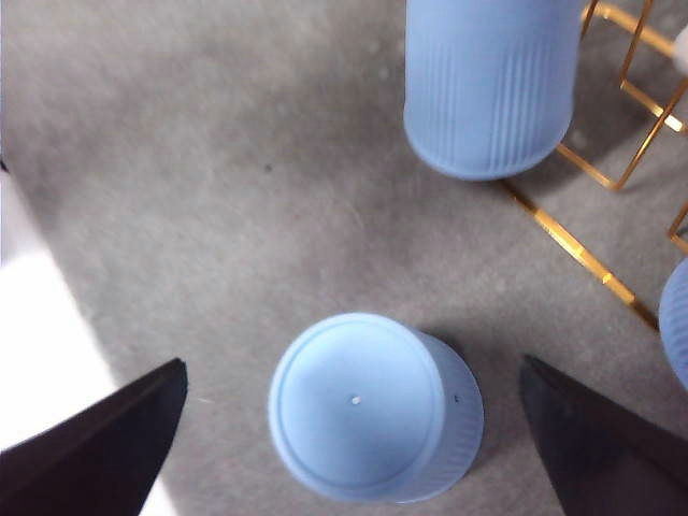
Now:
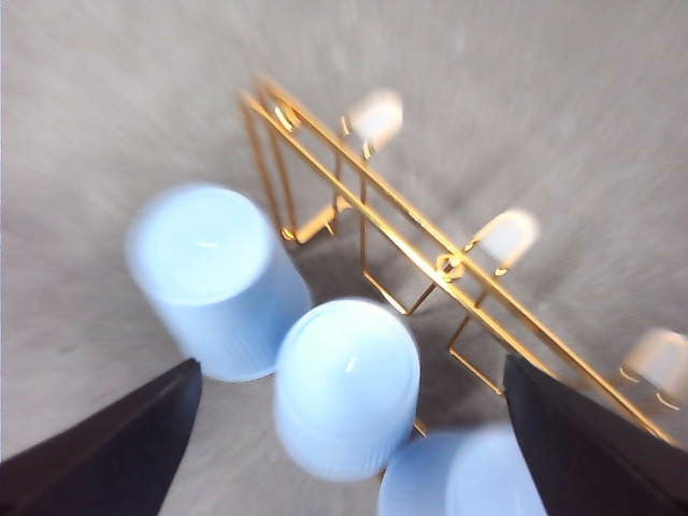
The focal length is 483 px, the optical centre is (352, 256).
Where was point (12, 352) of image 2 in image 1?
[212, 172]
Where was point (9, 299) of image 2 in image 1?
[208, 122]
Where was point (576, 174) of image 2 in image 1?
out of view
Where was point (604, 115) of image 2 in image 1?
out of view
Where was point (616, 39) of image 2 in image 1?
out of view
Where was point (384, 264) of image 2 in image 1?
[644, 77]
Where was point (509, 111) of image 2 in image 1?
out of view
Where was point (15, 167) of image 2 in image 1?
out of view
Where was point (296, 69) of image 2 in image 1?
out of view
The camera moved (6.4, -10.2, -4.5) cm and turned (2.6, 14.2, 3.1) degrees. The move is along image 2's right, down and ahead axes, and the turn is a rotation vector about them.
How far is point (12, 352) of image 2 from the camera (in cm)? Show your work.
In image 1: (212, 172)
Lens distortion: small
Without the rotation = (212, 172) rotated by (-2.6, -14.2, -3.1) degrees = (66, 198)
Parallax in y = 198 - 352 = -154 px
Pixels from centre = 198 - 256 = -58 px
Depth = (focal length * move down - pixels from centre * move ahead) / parallax = (483 * (-10.2) - (-58) * (-4.5)) / (-154) = (-4926.6 - 261) / (-154) = -5187.6 / (-154) = 33.7 cm
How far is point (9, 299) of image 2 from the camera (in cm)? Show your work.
In image 1: (208, 122)
Lens distortion: small
Without the rotation = (208, 122) rotated by (-2.6, -14.2, -3.1) degrees = (59, 144)
Parallax in y = 144 - 299 = -155 px
Pixels from centre = 144 - 256 = -112 px
Depth = (focal length * move down - pixels from centre * move ahead) / parallax = (483 * (-10.2) - (-112) * (-4.5)) / (-155) = (-4926.6 - 504) / (-155) = -5430.6 / (-155) = 35.0 cm
